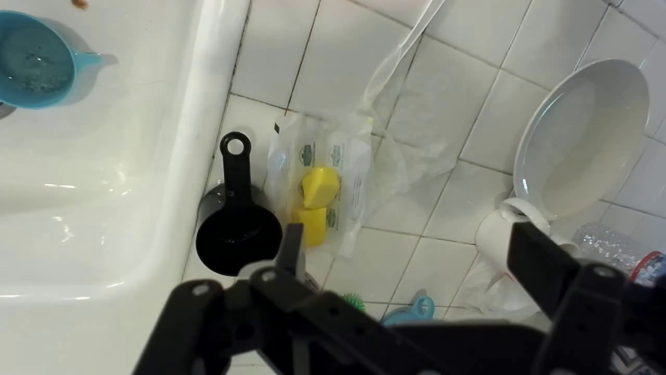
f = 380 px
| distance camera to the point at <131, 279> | 0.385 meters. |
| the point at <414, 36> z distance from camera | 0.377 meters. |
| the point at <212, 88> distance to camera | 0.336 meters. |
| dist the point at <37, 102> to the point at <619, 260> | 0.746 meters. |
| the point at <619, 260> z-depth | 0.534 meters. |
